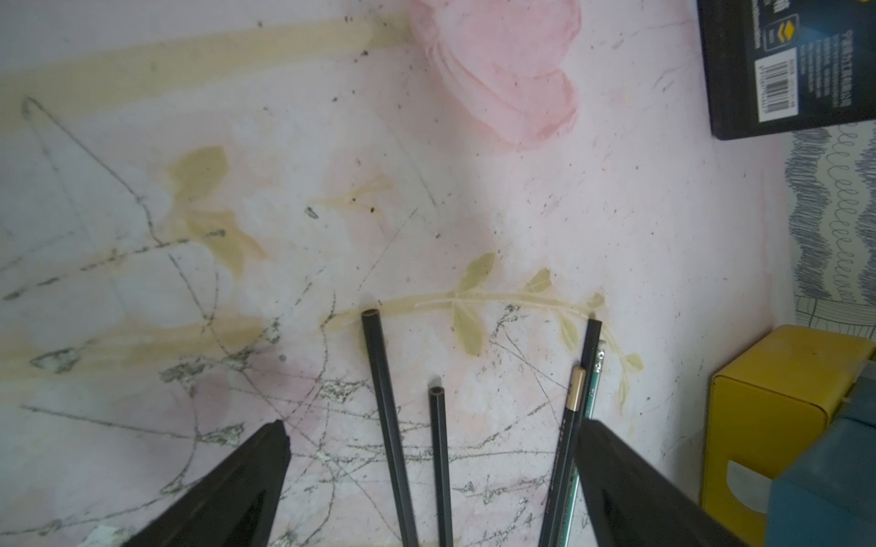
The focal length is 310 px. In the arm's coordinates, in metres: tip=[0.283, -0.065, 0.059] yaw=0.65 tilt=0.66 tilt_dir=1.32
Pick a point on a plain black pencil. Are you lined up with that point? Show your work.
Plain black pencil: at (372, 327)
Spot straight below the gripper: (384, 389)
Offset right in the picture ≈ -0.005 m
Offset up in the picture ≈ 0.025 m
Picture right, in the arm's axes = (cos(yaw), sin(yaw)) = (cos(0.65), sin(0.65)) = (0.796, 0.605)
Picture up, in the arm's axes = (-sin(yaw), cos(yaw)) = (-0.605, 0.796)
Move = offset right * picture right + offset up * picture up = -0.005 * (0.796, 0.605) + 0.025 * (-0.605, 0.796) = (-0.019, 0.017) m
New position = tip + move = (0.283, -0.065) + (-0.019, 0.017) = (0.264, -0.048) m
Distance to move = sqrt((-0.019)^2 + 0.017^2) = 0.025 m
Lined up (within 0.02 m)? 0.025 >= 0.02, so no
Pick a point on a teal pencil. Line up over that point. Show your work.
Teal pencil: at (600, 348)
Spot straight below the gripper: (384, 389)
Offset right in the picture ≈ 0.156 m
Offset up in the picture ≈ -0.012 m, ignoring height (the point only appears above the landing spot because of the viewpoint)
Picture right, in the arm's axes = (cos(yaw), sin(yaw)) = (cos(0.65), sin(0.65)) = (0.796, 0.605)
Picture up, in the arm's axes = (-sin(yaw), cos(yaw)) = (-0.605, 0.796)
Move = offset right * picture right + offset up * picture up = 0.156 * (0.796, 0.605) + (-0.012) * (-0.605, 0.796) = (0.131, 0.085) m
New position = tip + move = (0.283, -0.065) + (0.131, 0.085) = (0.414, 0.020) m
Distance to move = sqrt(0.131^2 + 0.085^2) = 0.156 m
Already lined up (within 0.02 m)? 0.156 >= 0.02, so no
